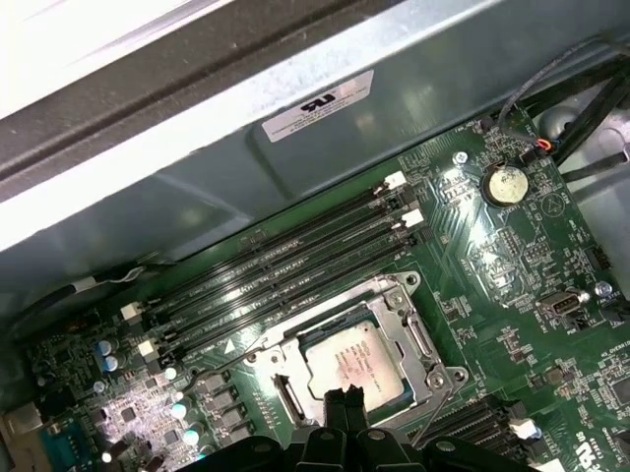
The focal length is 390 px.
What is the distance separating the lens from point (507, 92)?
0.645ft

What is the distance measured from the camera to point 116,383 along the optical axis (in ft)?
0.691

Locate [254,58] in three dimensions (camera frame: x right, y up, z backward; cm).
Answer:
(-0.9, 2.9, -6.1)

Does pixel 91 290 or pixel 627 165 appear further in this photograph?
pixel 627 165

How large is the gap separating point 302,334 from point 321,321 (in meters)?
0.012

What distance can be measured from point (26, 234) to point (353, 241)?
0.518 feet

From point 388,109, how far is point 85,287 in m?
0.146

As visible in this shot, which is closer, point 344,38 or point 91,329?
point 344,38

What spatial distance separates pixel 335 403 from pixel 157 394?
118 mm

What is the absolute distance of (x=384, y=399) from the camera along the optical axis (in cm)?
19.7

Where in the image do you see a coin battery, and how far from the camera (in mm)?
[507,183], 200 mm

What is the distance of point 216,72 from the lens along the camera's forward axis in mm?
61

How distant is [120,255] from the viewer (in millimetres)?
165

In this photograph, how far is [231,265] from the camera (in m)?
0.208

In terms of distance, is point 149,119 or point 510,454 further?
point 510,454

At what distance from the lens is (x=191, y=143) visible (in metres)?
0.062

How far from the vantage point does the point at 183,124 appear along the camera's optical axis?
0.061m

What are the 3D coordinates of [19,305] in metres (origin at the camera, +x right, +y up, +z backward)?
(-0.116, -0.025, -0.153)
